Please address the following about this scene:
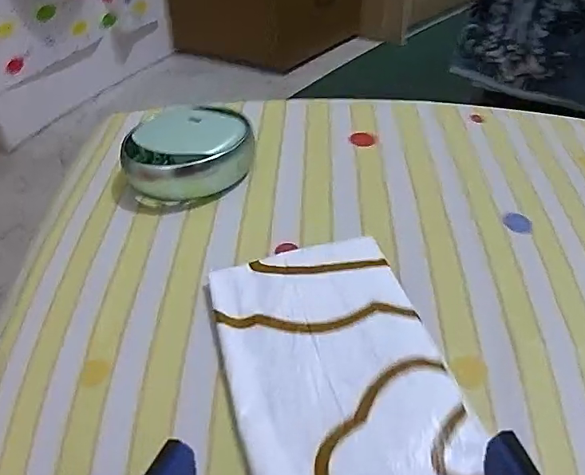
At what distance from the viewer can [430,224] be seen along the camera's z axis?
0.218 metres

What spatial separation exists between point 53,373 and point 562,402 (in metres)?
0.190

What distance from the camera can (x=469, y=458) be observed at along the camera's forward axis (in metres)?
0.128

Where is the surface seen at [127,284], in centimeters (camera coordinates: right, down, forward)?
(-7.0, 1.8, 20.0)

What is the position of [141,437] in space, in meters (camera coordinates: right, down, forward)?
(-0.051, 0.064, 0.148)

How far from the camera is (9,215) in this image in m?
0.962

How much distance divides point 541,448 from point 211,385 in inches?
4.52

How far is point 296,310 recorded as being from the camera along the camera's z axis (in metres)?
0.173

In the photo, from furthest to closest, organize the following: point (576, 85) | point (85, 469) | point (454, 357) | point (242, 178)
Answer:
point (576, 85)
point (242, 178)
point (454, 357)
point (85, 469)

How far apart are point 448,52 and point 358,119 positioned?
1315mm

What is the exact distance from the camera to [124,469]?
0.139 metres

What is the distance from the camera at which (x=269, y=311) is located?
0.570 feet

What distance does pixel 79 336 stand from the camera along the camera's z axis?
0.180 m

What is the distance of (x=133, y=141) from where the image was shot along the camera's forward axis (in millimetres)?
239

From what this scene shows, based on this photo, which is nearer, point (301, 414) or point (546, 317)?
point (301, 414)

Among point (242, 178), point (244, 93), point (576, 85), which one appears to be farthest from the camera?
point (244, 93)

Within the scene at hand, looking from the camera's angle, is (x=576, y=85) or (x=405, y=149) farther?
(x=576, y=85)

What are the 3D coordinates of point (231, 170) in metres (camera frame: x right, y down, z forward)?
(-0.030, -0.033, 0.235)

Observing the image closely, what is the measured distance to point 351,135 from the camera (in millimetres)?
276

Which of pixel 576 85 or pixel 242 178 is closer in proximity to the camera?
pixel 242 178

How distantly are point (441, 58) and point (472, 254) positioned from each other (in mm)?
1346

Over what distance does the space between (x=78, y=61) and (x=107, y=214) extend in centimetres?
120.6

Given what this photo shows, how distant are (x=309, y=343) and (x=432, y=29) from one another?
1690mm
